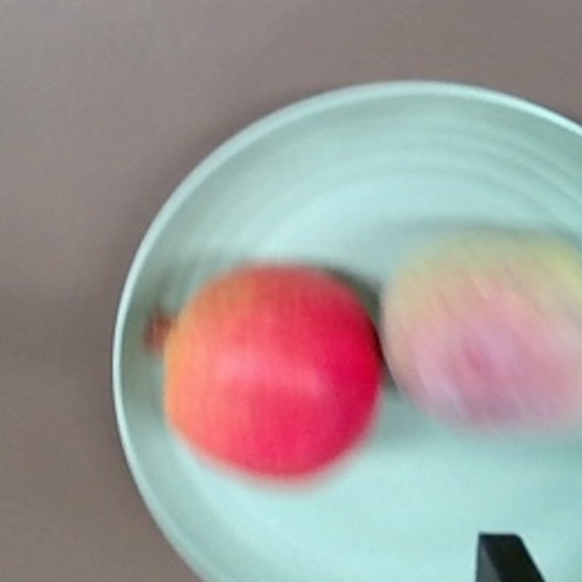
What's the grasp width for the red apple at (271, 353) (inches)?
around 2.9 inches
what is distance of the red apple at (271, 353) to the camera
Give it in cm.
around 28.4 centimetres
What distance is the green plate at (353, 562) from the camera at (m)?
around 0.357 metres
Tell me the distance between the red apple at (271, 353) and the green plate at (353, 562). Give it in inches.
around 4.9 inches
